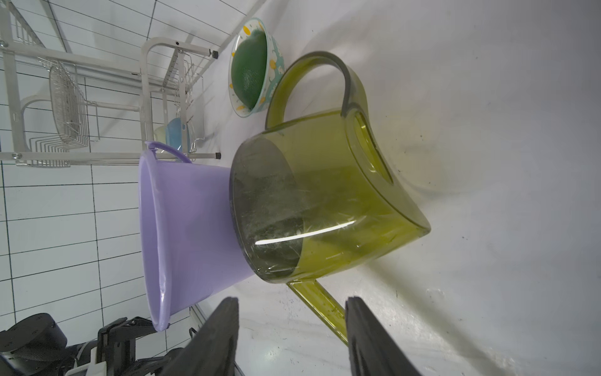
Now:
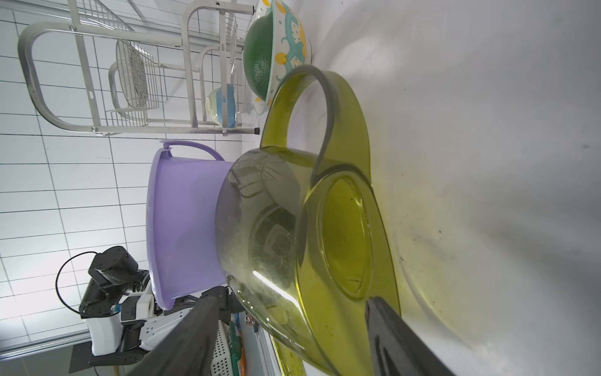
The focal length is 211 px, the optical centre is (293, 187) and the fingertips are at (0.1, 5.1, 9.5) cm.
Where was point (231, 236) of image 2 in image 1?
[266, 186]
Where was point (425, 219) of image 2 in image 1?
[409, 135]
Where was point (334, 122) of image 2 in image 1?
[349, 83]
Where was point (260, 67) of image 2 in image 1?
[248, 77]
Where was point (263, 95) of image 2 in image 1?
[252, 98]
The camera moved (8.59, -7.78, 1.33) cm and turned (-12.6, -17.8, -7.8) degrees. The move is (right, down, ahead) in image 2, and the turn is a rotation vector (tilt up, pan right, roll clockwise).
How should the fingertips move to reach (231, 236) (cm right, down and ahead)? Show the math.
In image 1: (266, 186)
Lens distortion: small
With the camera's turn undone = (266, 186) rotated by (12.6, 17.8, 7.8) degrees = (336, 139)
Shift in x = 336 - 231 = 105 px
Pixels from centre = 336 - 293 = 43 px
Depth = (focal length · move right - pixels from centre · move ahead) / shift = (211 · 8.59 - 43 · 1.33) / 105 = (1812.49 - 57.19) / 105 = 1755.3 / 105 = 16.7 cm
Right of the camera ≈ -4.9 cm
Down from the camera ≈ 3.6 cm
Offset = (right, down, depth) - fingertips = (-4.9, 3.6, 16.7) - (0.1, 5.1, 9.5) = (-5.0, -1.5, 7.2) cm
Would the fingertips close on that exact spot? no
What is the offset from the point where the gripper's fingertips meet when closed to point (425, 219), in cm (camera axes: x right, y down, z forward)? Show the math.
In image 1: (409, 135)
Lens distortion: small
With the camera's turn undone = (409, 135) rotated by (12.6, 17.8, 7.8) degrees = (548, 86)
Shift in y = 86 - 219 = -133 px
Pixels from centre = 86 - 187 = -101 px
Depth = (focal length · move down - pixels from centre · move ahead) / shift = (211 · (-7.78) - (-101) · 1.33) / (-133) = (-1641.58 - (-134.33)) / (-133) = -1507.25 / (-133) = 11.3 cm
Right of the camera = (x - centre x) · depth / focal length = (425 - 293) · 11.3 / 211 = 7.1 cm
Down from the camera = (y - centre y) · depth / focal length = (219 - 187) · 11.3 / 211 = 1.7 cm
Offset = (right, down, depth) - fingertips = (7.1, 1.7, 11.3) - (0.1, 5.1, 9.5) = (7.0, -3.4, 1.8) cm
Would the fingertips close on that exact spot? no
